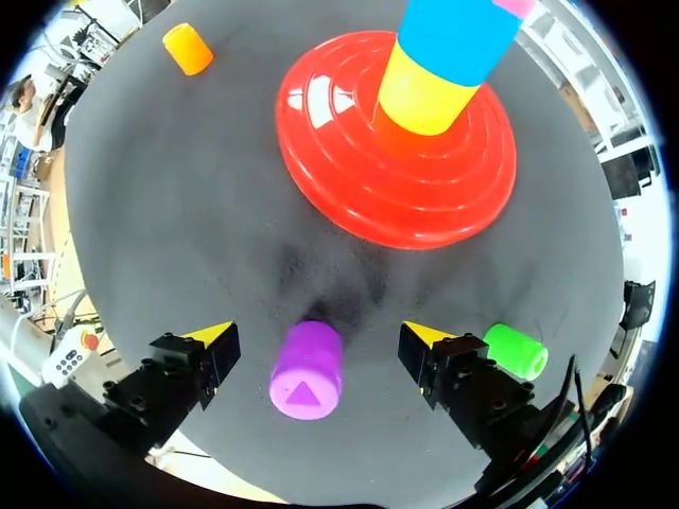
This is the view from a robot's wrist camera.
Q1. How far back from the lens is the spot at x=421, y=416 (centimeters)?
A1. 12.7

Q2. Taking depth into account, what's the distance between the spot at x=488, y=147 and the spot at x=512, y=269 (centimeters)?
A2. 9.2

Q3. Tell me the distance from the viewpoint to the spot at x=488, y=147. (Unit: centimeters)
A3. 10.5

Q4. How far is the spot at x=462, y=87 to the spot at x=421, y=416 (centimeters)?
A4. 21.1

